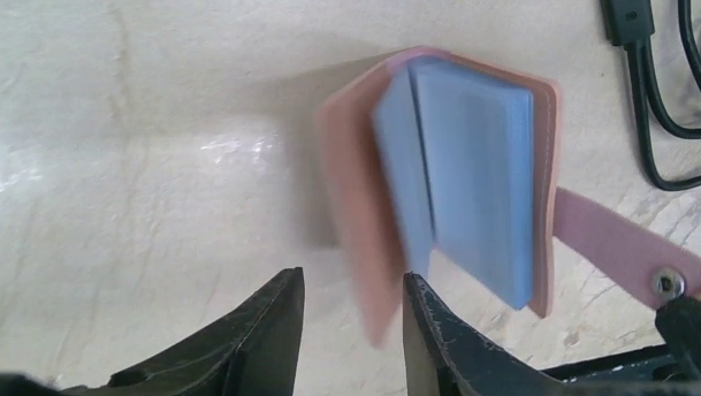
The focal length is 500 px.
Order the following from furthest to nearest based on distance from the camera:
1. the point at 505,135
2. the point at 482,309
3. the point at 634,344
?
the point at 634,344
the point at 482,309
the point at 505,135

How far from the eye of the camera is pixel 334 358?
0.276m

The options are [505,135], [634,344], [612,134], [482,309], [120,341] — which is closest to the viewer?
[505,135]

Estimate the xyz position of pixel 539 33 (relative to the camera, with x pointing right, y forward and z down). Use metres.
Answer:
(0.090, 0.229, -0.078)

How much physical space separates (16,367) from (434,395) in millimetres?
217

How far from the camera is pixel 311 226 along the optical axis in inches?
9.26

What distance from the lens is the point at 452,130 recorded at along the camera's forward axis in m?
0.187

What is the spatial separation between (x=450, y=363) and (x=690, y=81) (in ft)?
0.912

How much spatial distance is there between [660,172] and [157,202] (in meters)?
0.286

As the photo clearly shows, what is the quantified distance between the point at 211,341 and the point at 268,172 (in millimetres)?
133

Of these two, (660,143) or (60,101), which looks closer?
(60,101)

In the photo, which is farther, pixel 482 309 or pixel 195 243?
pixel 482 309

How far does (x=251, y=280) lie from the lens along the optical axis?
23.7 centimetres

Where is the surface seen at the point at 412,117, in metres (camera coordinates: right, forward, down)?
(0.026, 0.203, -0.033)

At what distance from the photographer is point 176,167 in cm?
20.4

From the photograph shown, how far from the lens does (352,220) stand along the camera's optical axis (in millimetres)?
235

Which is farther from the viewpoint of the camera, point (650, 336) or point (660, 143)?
point (650, 336)

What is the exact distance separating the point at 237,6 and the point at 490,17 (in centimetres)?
11.0

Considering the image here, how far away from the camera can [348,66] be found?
20.9 centimetres

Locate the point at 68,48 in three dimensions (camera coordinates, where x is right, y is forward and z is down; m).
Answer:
(-0.098, 0.176, -0.052)

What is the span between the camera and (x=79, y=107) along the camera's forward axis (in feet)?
0.606

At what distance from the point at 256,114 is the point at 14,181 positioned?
3.61 inches

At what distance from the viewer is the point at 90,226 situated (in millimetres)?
204
